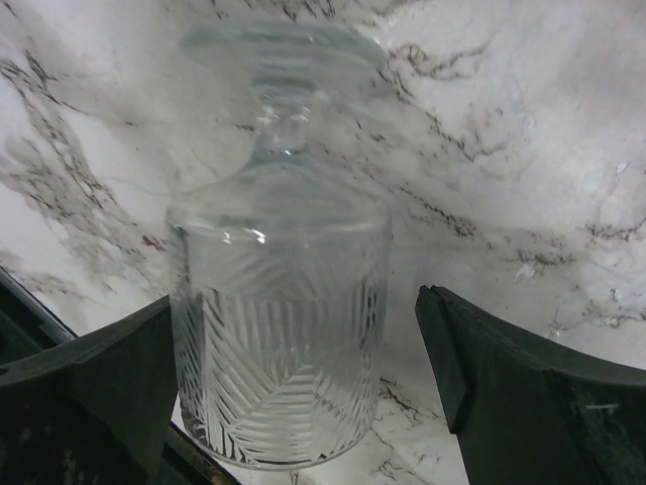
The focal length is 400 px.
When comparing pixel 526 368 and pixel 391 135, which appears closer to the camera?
pixel 526 368

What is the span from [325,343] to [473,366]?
4.1cm

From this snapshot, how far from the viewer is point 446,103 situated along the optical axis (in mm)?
135

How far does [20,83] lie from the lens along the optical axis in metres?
0.172

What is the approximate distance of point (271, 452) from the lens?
0.111 metres

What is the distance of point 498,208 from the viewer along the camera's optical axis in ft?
0.459

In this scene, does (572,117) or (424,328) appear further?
(424,328)

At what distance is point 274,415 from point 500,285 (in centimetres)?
9.4

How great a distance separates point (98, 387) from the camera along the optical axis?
0.088 meters

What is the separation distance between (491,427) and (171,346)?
9.7cm

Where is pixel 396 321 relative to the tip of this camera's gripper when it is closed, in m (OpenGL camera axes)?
(0.034, -0.011, -0.011)

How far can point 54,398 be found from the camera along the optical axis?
0.244ft

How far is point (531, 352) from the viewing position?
0.084m

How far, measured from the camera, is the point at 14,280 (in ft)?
0.670

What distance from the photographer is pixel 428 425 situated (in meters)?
0.169

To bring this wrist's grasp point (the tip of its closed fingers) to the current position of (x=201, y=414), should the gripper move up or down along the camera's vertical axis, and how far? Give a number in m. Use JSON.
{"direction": "down", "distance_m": 0.029}

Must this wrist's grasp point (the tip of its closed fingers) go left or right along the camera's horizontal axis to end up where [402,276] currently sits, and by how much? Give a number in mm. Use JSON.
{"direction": "right", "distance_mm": 35}

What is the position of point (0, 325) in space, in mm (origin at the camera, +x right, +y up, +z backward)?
(-179, -44, -215)

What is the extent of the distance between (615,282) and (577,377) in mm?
95

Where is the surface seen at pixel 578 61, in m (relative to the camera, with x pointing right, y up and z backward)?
(0.079, 0.058, -0.123)

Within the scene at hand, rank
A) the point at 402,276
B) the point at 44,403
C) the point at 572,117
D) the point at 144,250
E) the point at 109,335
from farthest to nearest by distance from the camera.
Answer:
the point at 144,250 > the point at 402,276 > the point at 572,117 > the point at 109,335 > the point at 44,403

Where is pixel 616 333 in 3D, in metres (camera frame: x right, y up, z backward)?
(0.105, -0.032, -0.142)

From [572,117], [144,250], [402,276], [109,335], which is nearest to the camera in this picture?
[109,335]

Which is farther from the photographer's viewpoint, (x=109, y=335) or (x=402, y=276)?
(x=402, y=276)

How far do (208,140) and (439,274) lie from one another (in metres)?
0.105

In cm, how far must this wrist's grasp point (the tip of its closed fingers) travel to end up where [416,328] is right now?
4.5

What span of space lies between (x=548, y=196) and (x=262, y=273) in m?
0.102
